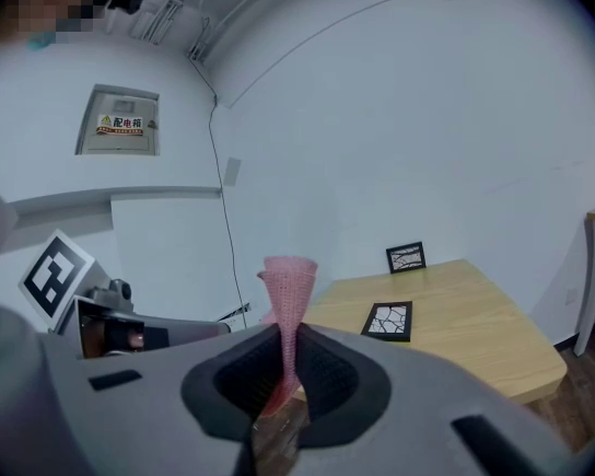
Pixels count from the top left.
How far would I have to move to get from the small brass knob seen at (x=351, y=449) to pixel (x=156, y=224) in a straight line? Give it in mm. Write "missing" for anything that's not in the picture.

missing

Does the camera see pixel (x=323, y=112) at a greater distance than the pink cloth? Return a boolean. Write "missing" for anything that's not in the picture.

True

